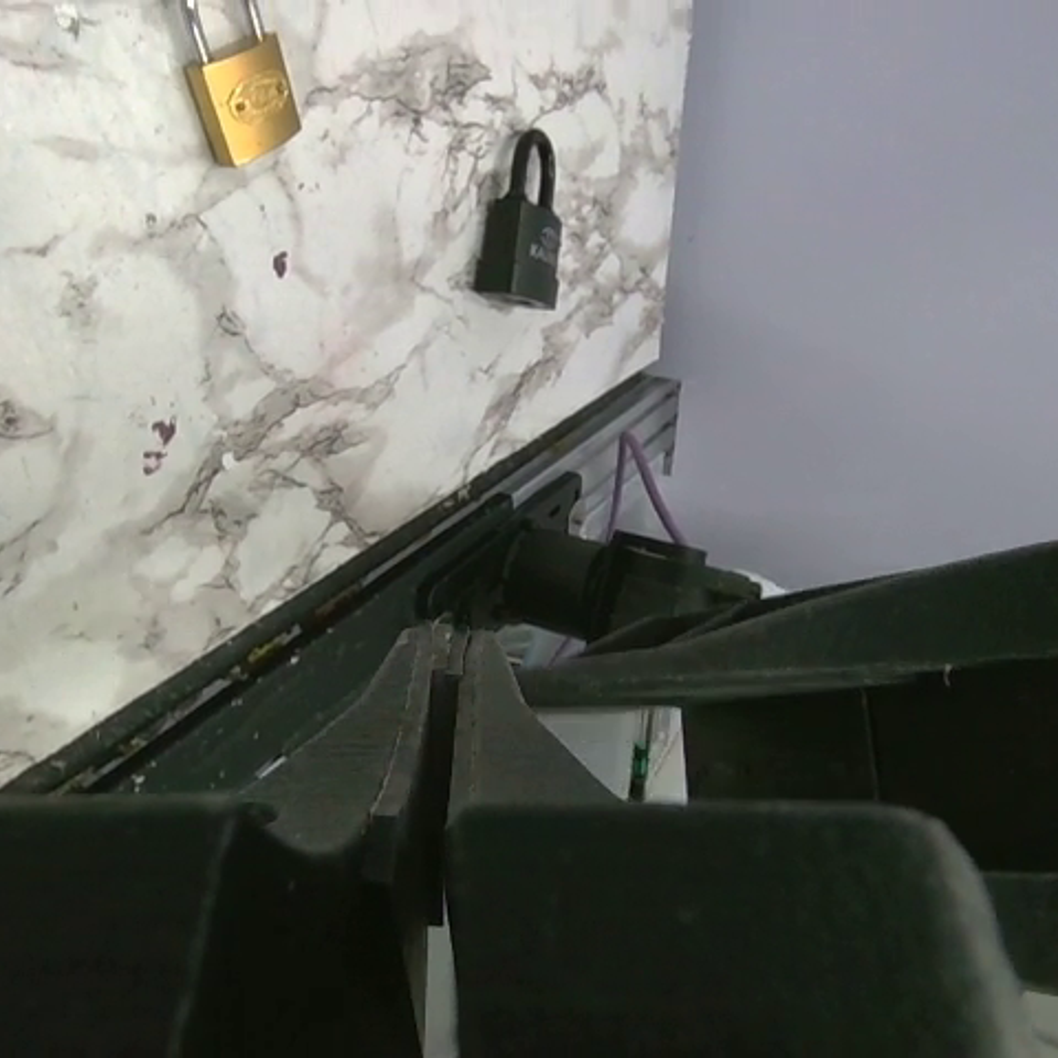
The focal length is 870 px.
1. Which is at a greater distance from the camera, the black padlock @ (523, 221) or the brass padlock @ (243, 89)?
the black padlock
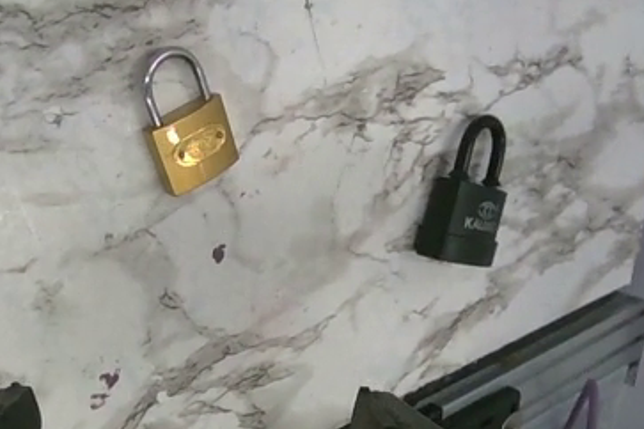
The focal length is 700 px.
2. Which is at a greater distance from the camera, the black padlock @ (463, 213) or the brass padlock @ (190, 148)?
the black padlock
